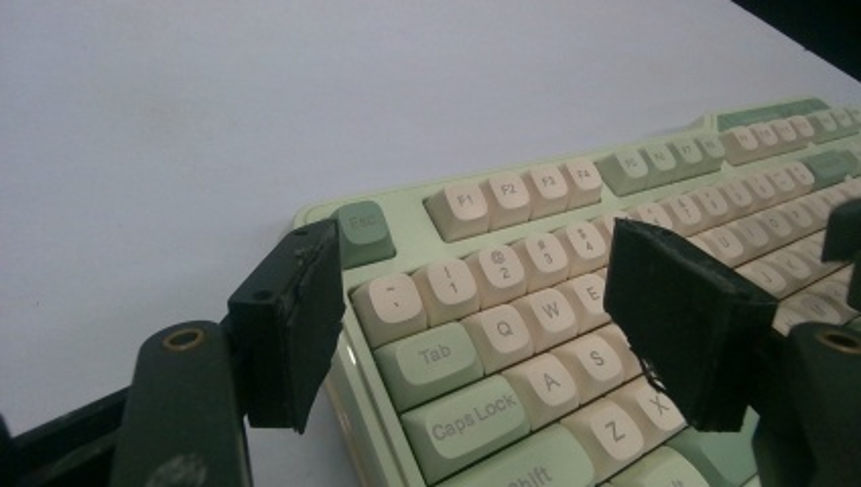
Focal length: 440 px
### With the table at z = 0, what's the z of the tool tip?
around 6.0 cm

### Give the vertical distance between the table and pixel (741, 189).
around 3.6 cm

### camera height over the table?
around 14.4 cm

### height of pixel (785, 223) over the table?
around 3.2 cm

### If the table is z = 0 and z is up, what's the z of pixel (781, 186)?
around 3.5 cm

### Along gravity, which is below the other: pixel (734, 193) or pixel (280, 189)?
pixel (280, 189)

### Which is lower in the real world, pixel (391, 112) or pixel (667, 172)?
pixel (391, 112)

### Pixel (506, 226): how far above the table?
around 3.0 cm

